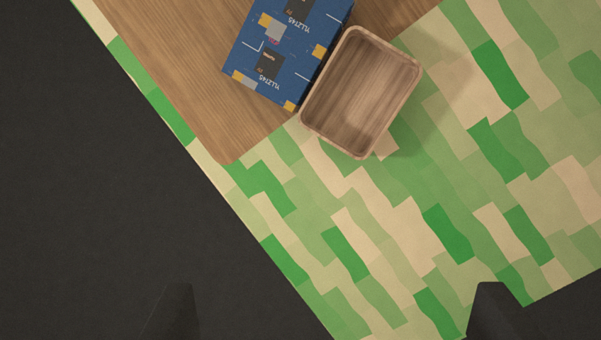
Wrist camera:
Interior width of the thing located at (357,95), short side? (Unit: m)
0.071
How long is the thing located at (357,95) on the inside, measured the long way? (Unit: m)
0.095
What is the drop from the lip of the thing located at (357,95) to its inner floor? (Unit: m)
0.029
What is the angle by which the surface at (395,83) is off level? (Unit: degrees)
0
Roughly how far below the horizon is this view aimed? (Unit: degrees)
76
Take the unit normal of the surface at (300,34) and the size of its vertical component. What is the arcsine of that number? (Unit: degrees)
90
